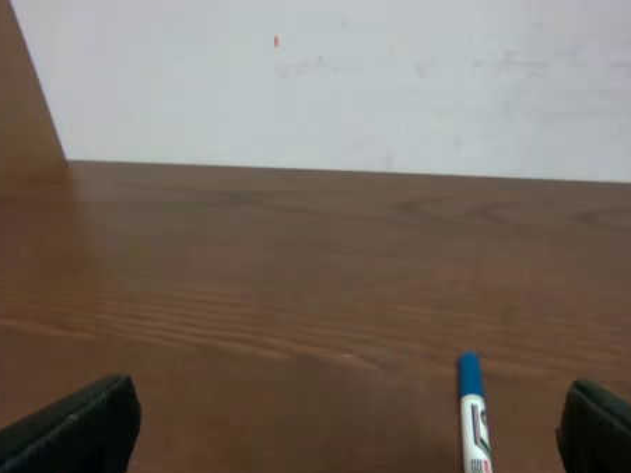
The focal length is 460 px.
Where does the blue-capped marker sit, left or right, with respect to the gripper? Format: JSON
Answer: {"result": "right"}
what's the forward distance to the blue-capped marker from the fingertips along the approach axis
Measure in inches. Format: JSON
Answer: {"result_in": 4.1}
In this wrist-cam shot, should you move up or down to point straight at the blue-capped marker? Format: JSON
Answer: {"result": "down"}
